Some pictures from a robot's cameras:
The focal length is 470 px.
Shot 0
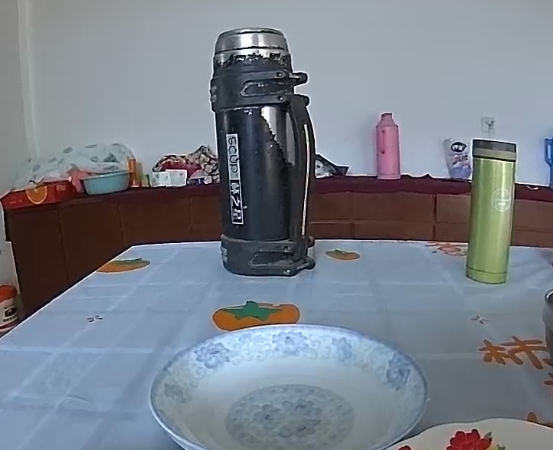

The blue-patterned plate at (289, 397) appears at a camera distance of 0.31 m.
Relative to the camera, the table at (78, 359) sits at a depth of 0.39 m.
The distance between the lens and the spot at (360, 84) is 2.59 m.
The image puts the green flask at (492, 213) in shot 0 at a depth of 0.57 m.
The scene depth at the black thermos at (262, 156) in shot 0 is 0.61 m.
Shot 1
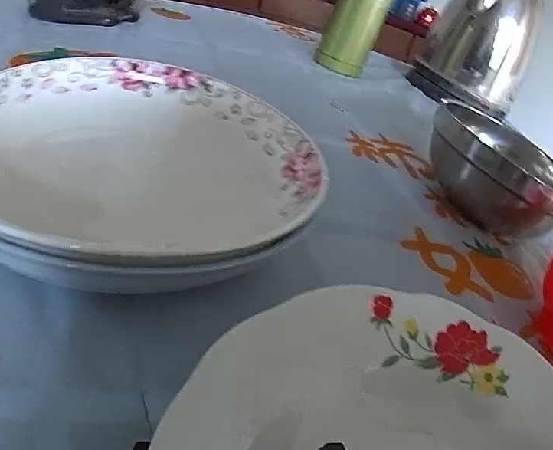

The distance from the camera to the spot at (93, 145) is 0.23 m.
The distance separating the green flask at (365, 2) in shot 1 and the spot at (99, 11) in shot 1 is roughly 0.29 m.
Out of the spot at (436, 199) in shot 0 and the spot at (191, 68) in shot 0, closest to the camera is the spot at (436, 199) in shot 0.
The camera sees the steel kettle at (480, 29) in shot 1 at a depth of 0.58 m.
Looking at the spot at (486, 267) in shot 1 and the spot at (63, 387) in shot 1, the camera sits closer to the spot at (63, 387) in shot 1.
